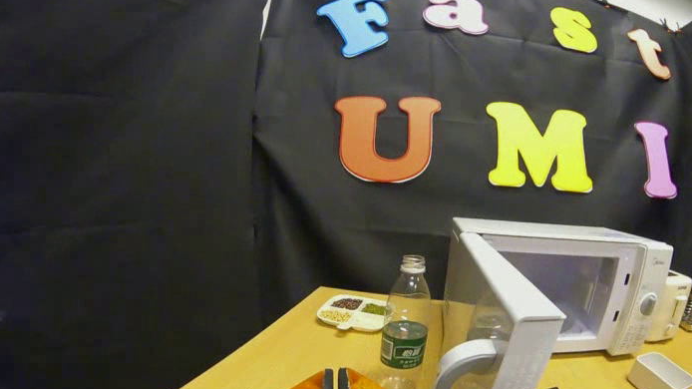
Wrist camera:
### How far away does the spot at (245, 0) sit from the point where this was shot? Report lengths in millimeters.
841 mm

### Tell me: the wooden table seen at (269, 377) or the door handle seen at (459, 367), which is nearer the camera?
The door handle

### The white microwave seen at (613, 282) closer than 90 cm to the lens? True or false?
True

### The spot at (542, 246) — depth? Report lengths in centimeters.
40 cm

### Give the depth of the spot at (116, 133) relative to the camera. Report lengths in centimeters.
56 cm

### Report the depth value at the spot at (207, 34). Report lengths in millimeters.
744 mm

